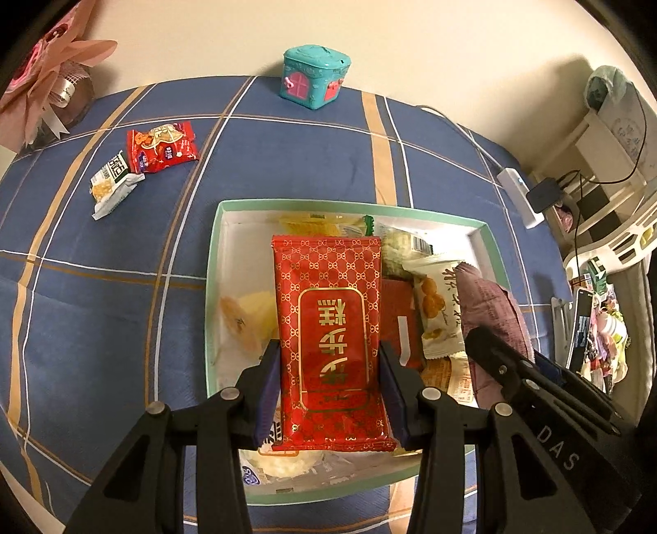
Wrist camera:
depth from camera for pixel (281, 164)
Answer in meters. About 0.25 m.
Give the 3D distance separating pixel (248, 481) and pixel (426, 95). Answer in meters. About 0.59 m.
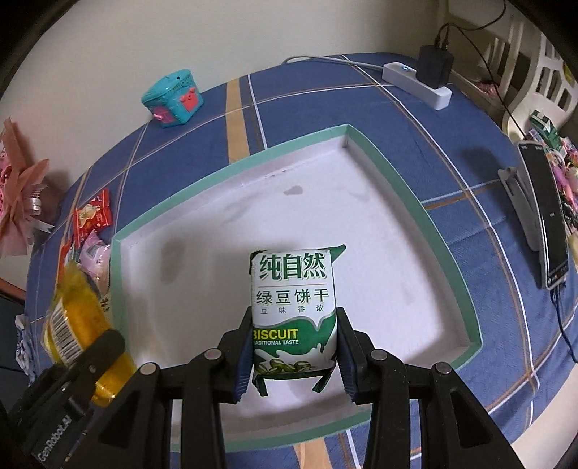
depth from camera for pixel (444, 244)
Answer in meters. About 0.13 m.
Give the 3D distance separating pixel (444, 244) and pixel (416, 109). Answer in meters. About 0.23 m.
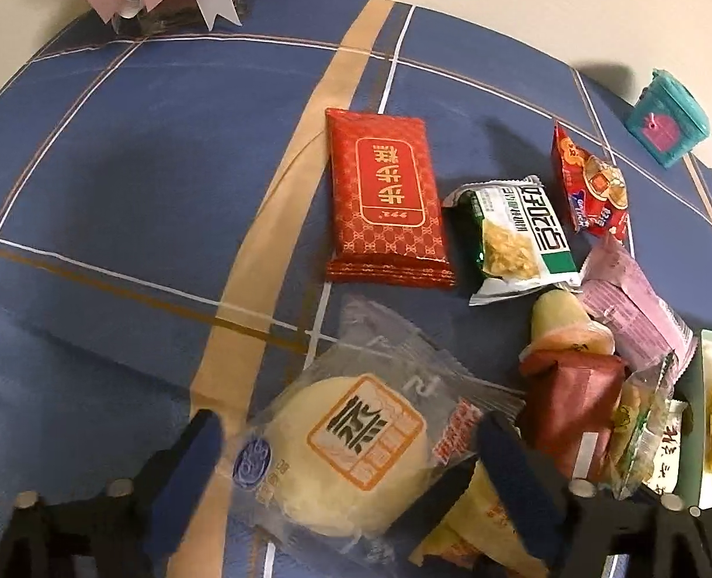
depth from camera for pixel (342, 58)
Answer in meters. About 0.23 m.
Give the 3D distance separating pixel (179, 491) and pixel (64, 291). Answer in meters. About 0.14 m.
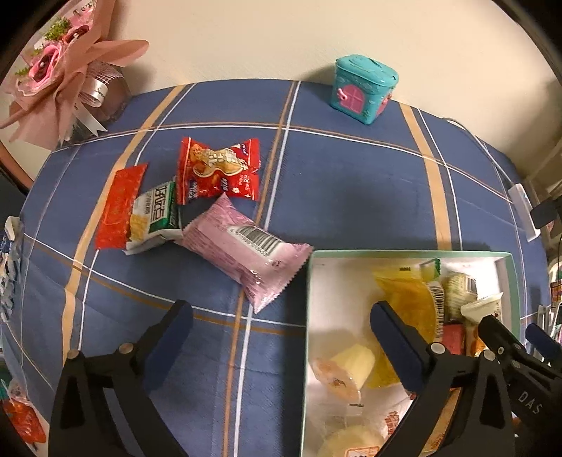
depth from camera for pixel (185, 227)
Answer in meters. About 0.18 m.
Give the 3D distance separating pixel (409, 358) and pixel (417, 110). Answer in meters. About 0.43 m.
